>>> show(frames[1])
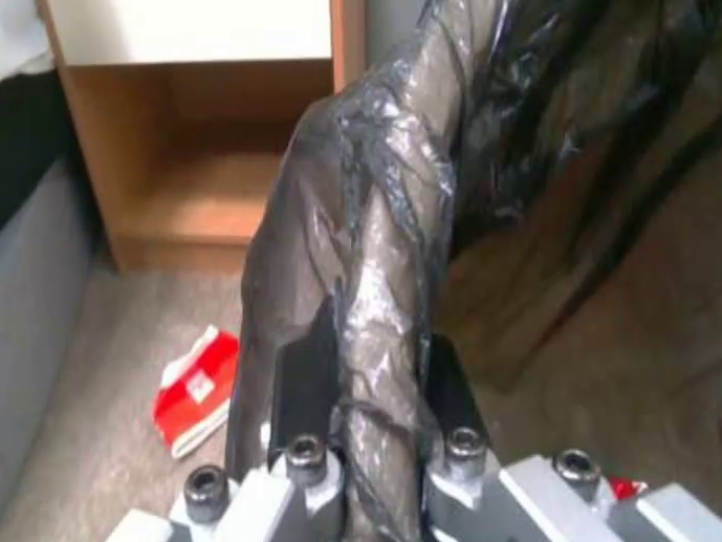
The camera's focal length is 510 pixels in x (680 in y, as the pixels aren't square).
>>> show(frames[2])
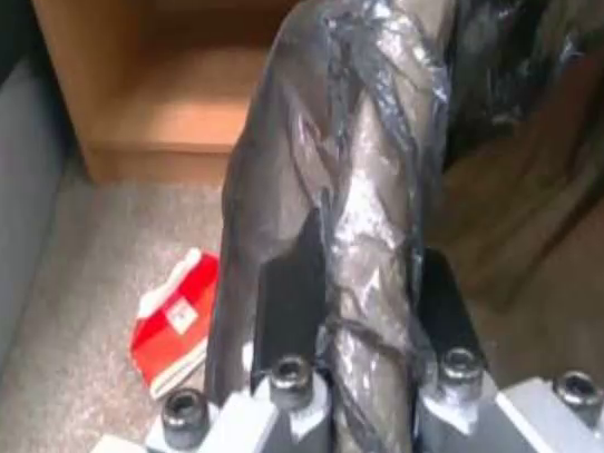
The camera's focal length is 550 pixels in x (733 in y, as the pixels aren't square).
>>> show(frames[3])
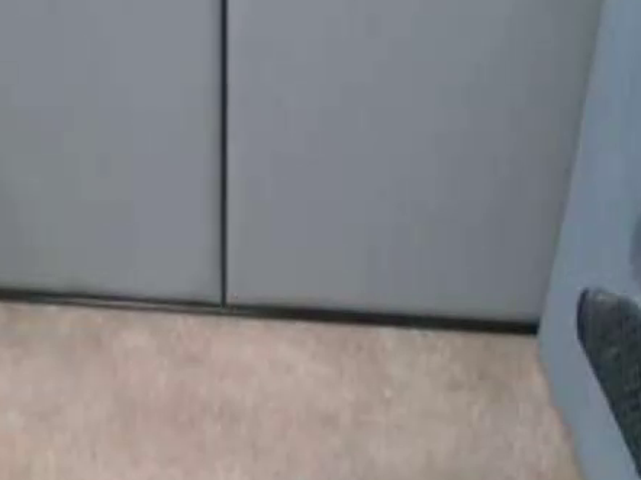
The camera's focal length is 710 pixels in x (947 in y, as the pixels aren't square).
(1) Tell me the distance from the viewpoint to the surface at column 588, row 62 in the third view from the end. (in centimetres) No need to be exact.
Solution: 19 centimetres
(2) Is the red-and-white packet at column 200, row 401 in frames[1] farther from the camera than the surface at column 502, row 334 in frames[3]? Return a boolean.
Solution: false
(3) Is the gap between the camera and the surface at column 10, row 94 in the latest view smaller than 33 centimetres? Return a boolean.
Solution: false
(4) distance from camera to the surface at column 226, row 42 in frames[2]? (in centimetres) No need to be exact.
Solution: 92 centimetres
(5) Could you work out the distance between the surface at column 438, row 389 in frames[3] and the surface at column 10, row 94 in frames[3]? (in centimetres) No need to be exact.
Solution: 56 centimetres
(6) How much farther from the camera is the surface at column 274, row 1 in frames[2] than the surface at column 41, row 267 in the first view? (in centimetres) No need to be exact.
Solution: 29 centimetres
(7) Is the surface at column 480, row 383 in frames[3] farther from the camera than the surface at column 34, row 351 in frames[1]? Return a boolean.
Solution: true
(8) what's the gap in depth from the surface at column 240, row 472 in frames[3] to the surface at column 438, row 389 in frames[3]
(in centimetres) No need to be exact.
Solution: 14 centimetres
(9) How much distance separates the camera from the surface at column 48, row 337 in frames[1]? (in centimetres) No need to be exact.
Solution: 68 centimetres
